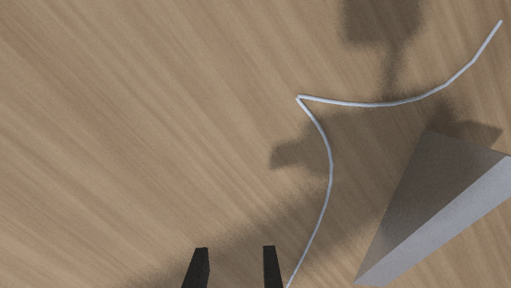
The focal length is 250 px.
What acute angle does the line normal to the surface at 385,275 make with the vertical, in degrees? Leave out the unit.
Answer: 21
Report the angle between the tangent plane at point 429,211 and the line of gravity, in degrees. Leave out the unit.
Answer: 0
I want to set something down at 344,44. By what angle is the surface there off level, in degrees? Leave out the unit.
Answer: 0
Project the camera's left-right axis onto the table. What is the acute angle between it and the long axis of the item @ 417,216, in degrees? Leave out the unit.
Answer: 75
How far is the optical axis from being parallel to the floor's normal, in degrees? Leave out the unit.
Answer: 20
